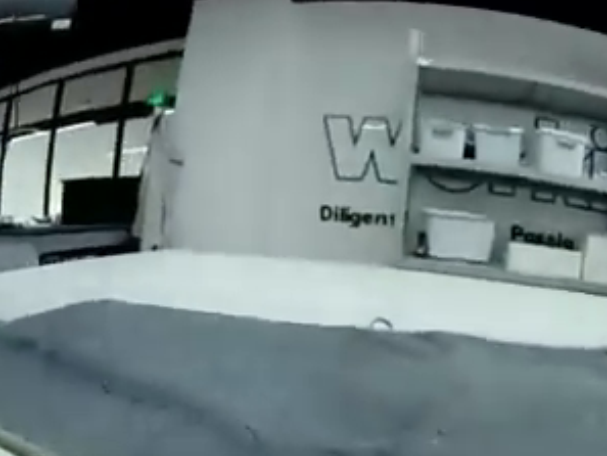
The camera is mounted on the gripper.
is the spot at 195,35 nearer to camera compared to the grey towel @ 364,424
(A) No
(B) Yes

(A) No

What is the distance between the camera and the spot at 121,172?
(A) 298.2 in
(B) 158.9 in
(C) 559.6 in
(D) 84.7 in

(B) 158.9 in

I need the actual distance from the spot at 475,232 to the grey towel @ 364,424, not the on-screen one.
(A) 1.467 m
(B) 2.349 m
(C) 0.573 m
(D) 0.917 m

(B) 2.349 m

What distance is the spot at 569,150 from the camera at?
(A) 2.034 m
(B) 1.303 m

(A) 2.034 m

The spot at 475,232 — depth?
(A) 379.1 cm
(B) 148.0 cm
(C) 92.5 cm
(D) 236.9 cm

(D) 236.9 cm

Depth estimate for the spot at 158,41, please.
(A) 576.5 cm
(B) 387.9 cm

(B) 387.9 cm

